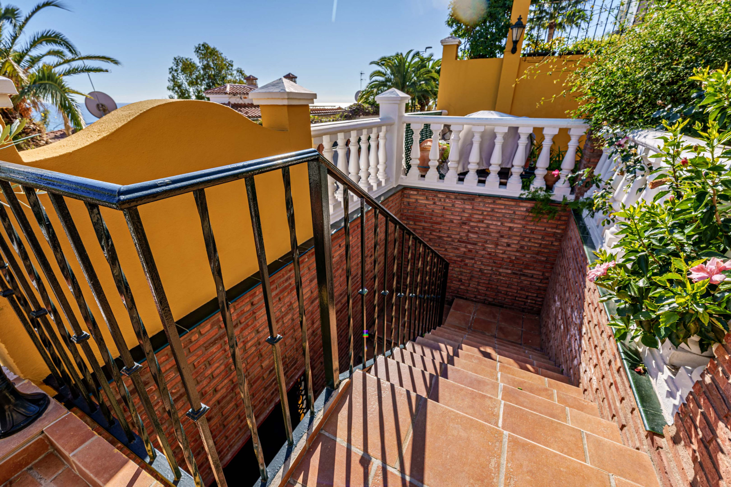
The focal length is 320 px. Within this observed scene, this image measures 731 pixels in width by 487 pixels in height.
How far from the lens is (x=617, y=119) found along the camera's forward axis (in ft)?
9.73

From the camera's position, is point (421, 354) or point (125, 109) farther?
point (421, 354)

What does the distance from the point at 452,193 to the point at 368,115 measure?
11164mm

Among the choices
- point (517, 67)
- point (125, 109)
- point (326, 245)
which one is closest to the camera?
point (326, 245)

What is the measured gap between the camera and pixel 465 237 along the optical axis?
201 inches

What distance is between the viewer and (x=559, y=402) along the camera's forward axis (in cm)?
220

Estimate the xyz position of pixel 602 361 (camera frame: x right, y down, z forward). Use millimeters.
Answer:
(1547, 772, 2096)

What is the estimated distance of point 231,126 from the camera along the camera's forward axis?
2.20 metres

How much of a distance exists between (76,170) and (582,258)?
3808 millimetres

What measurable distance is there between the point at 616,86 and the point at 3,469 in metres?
4.59

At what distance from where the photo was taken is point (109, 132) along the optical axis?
5.02ft

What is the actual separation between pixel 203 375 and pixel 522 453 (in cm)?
204

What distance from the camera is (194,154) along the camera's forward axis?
199cm

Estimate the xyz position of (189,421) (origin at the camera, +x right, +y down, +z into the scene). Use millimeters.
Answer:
(-1274, 1293, 2328)

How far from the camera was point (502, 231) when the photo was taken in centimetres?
481

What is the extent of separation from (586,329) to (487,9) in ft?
31.1

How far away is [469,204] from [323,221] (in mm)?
4059

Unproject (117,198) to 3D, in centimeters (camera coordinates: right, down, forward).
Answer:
(-46, -8, 59)

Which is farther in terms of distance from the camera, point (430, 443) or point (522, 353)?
point (522, 353)

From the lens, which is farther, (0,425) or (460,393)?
(460,393)

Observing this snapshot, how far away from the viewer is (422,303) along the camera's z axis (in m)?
3.68

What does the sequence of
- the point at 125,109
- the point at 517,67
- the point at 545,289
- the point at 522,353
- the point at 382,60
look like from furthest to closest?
the point at 382,60 → the point at 517,67 → the point at 545,289 → the point at 522,353 → the point at 125,109

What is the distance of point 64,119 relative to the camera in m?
11.1
